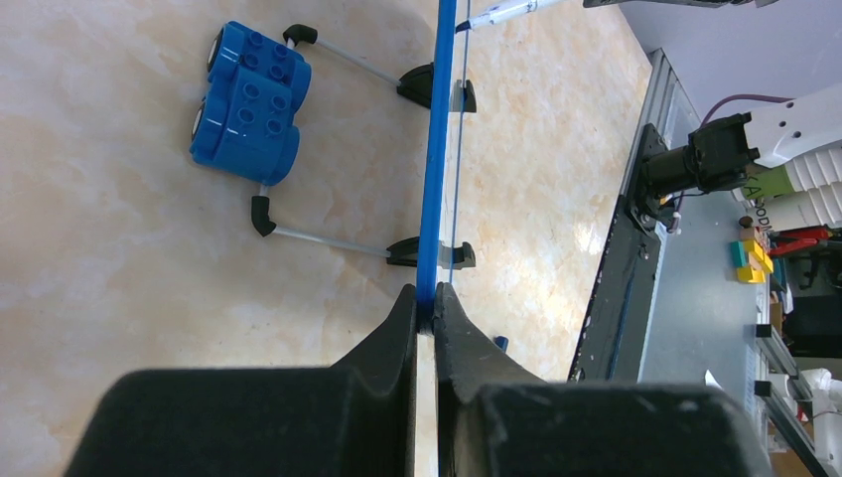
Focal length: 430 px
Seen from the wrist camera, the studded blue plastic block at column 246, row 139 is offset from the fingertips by 104 mm to the left.
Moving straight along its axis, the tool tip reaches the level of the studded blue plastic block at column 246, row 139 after 119 mm.
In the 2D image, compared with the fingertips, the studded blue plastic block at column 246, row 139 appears higher.
